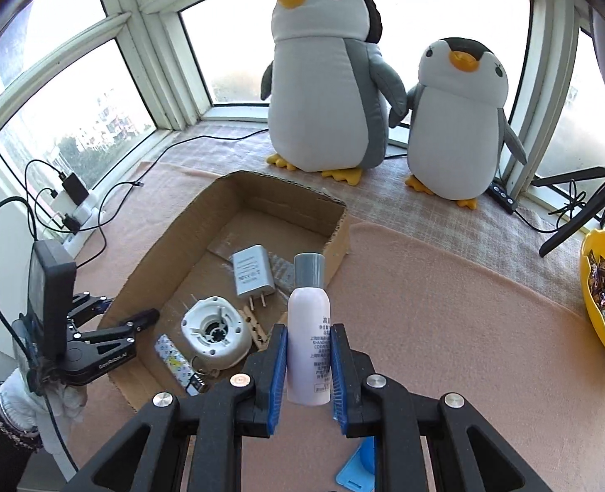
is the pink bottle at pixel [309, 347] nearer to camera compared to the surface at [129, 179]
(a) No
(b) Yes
b
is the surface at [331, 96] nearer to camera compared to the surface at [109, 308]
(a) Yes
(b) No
b
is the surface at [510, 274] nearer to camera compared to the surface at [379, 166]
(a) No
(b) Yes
b
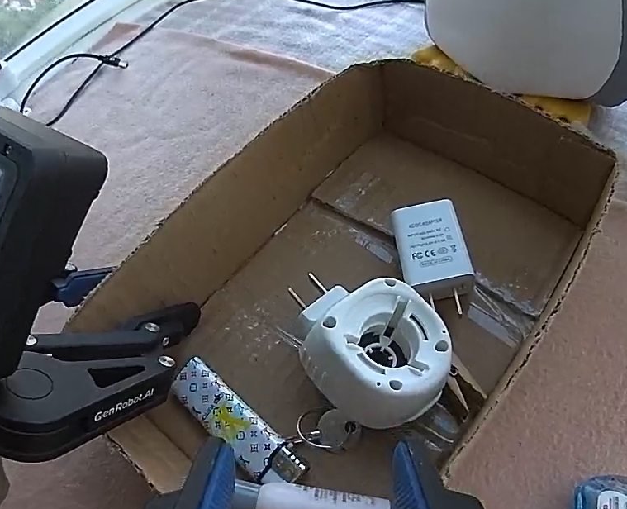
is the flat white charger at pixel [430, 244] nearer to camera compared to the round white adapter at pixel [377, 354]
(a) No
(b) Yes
a
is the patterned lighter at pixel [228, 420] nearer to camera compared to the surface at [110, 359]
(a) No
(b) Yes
a
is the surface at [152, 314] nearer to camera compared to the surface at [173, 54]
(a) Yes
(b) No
a
